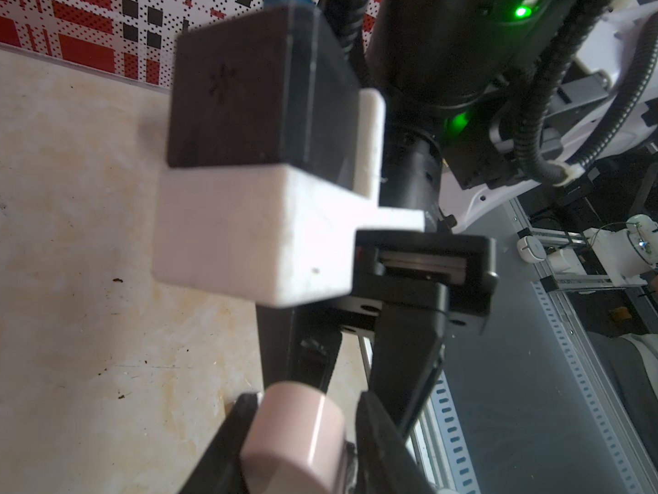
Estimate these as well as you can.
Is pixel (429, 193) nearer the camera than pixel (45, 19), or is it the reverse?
pixel (429, 193)
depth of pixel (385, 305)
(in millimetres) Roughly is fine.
108
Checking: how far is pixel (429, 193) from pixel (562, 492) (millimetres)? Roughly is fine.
567
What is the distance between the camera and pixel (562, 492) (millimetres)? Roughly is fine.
482
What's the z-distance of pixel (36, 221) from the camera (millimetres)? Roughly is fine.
290
